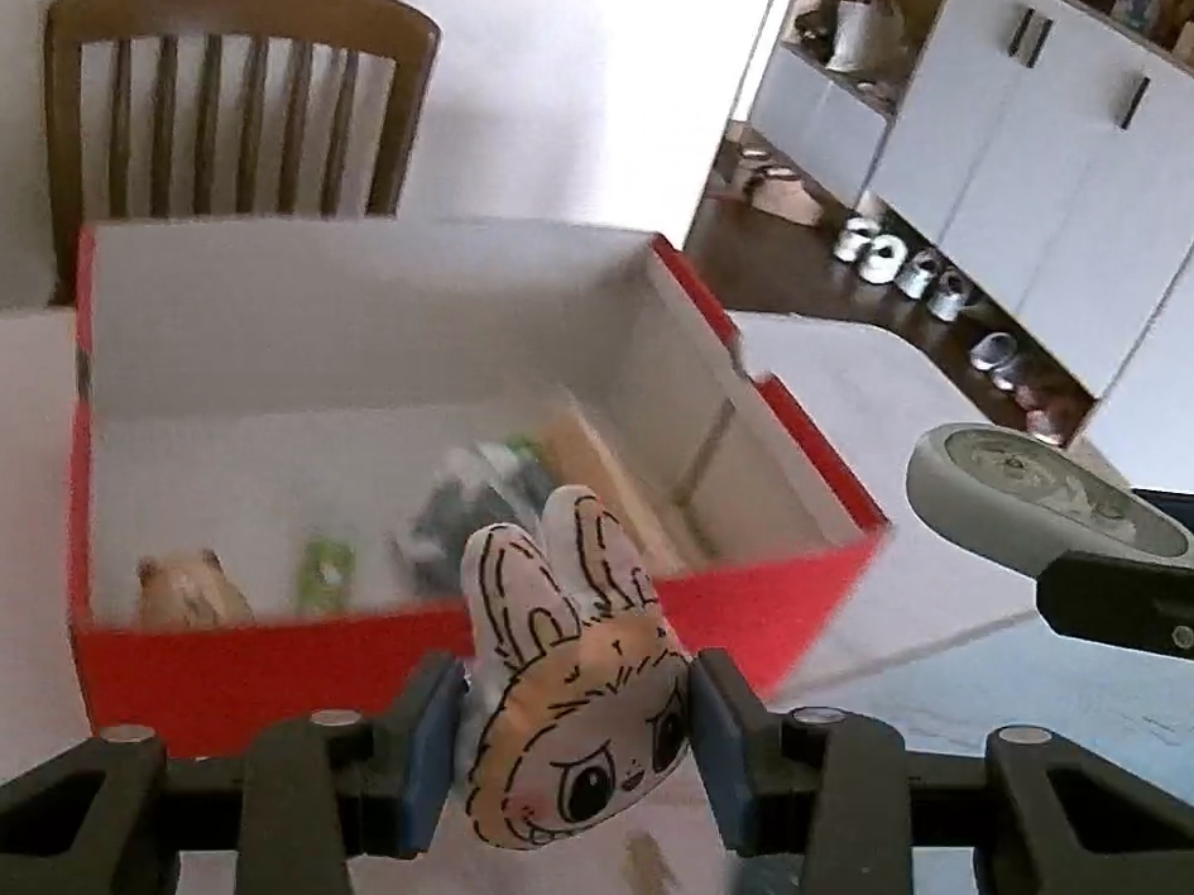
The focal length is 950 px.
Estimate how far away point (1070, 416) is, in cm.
214.8
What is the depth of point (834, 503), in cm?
35.5
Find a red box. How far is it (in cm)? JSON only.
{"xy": [279, 383], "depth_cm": 43.8}
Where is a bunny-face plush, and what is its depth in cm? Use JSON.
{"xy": [581, 674], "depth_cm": 13.6}
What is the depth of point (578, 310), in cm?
47.9
